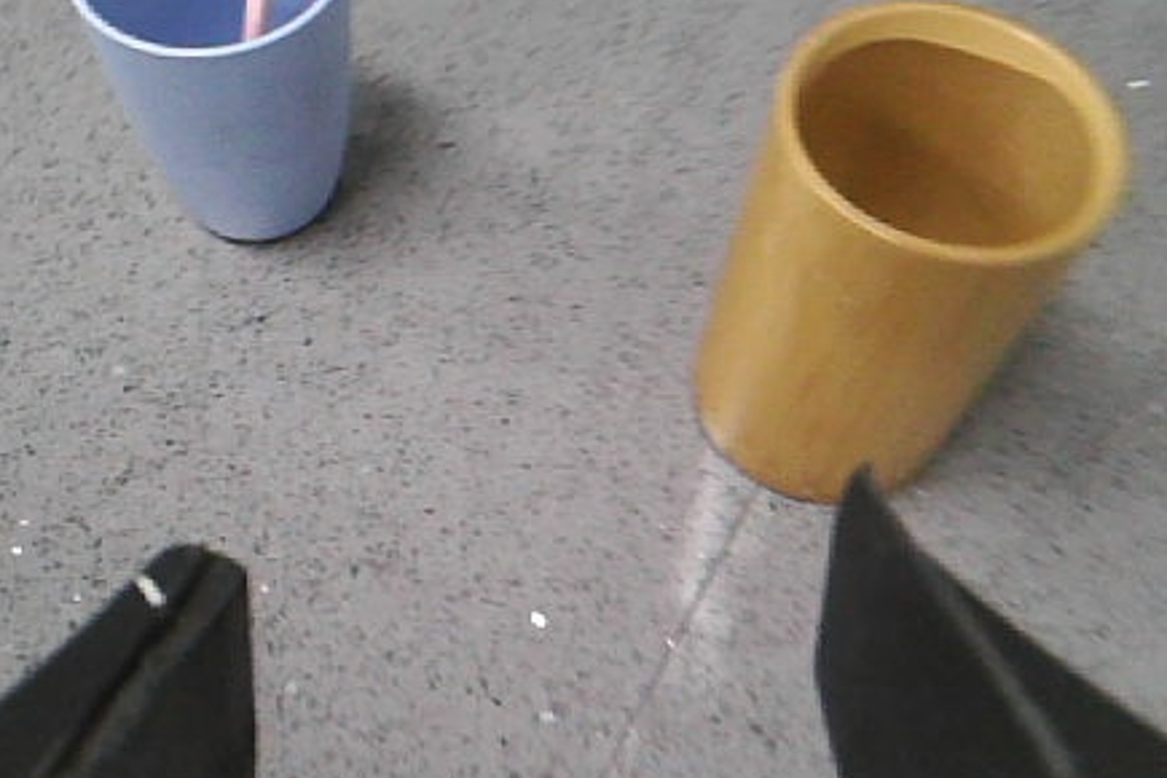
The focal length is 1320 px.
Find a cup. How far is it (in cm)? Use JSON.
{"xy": [942, 167], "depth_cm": 36.4}
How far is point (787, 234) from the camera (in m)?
0.32
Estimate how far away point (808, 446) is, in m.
0.37
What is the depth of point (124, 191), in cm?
46.0
